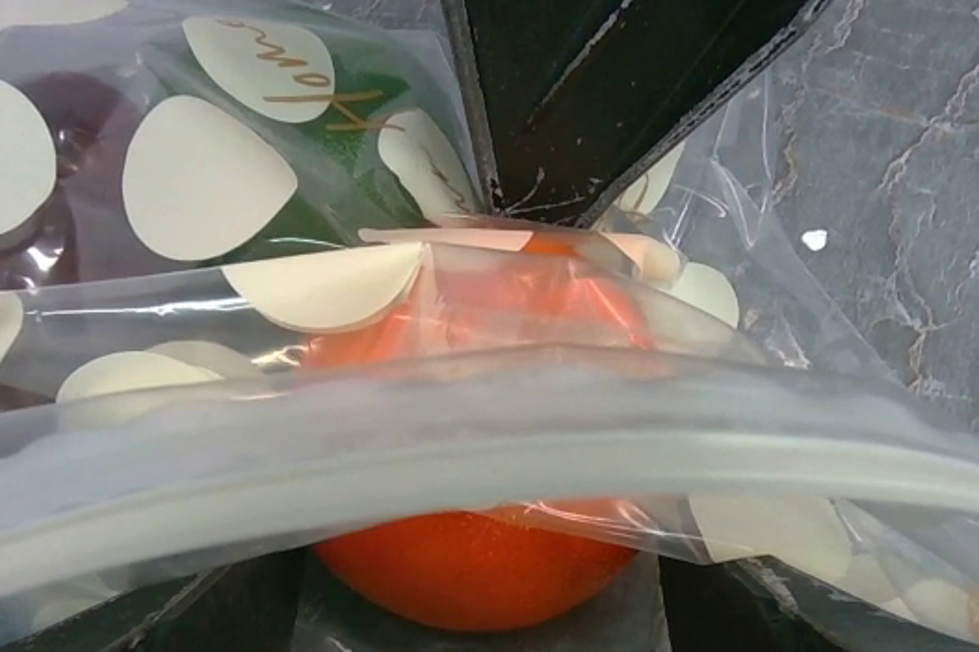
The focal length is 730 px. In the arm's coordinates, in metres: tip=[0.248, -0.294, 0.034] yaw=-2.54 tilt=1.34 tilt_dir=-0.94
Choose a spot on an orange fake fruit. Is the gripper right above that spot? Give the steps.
Orange fake fruit: at (465, 573)
Going straight down, the gripper lands at: (479, 517)
Gap right in the picture ~ -0.001 m
Gap up in the picture ~ -0.015 m
Picture right, in the arm's axes = (cos(yaw), sin(yaw)) = (cos(-2.54), sin(-2.54)) = (-0.824, -0.566)
Picture up, in the arm's axes = (-sin(yaw), cos(yaw)) = (0.566, -0.824)
Move = gap right * picture right + gap up * picture up = -0.001 * (-0.824, -0.566) + (-0.015) * (0.566, -0.824) = (-0.008, 0.013) m
New position = tip + move = (0.248, -0.294) + (-0.008, 0.013) = (0.240, -0.281) m
Distance to move = sqrt((-0.008)**2 + 0.013**2) = 0.015 m
Lined up (within 0.02 m)? 0.015 < 0.02, so yes
